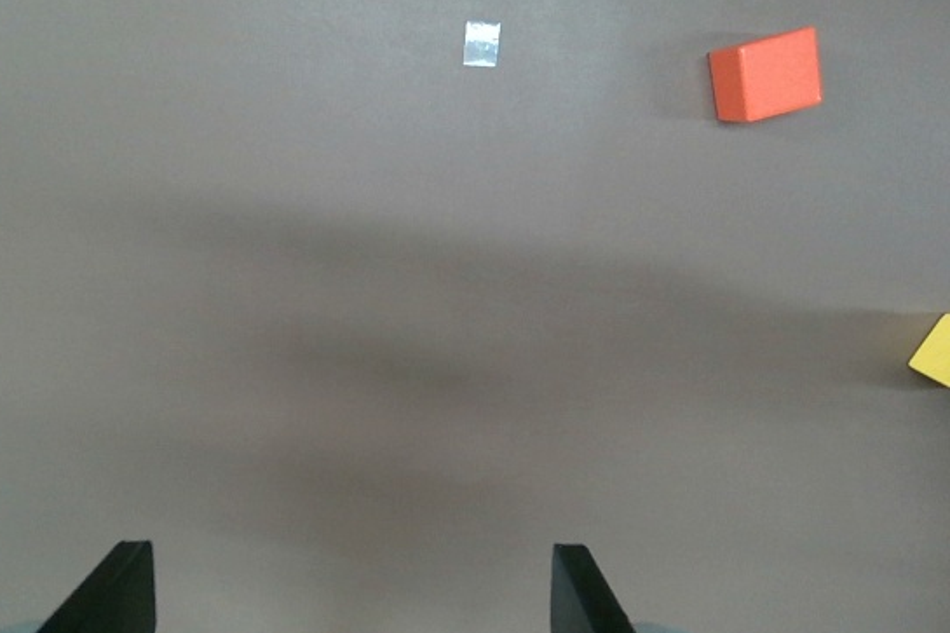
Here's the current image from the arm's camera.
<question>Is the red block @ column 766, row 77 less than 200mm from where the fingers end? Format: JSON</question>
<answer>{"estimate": false}</answer>
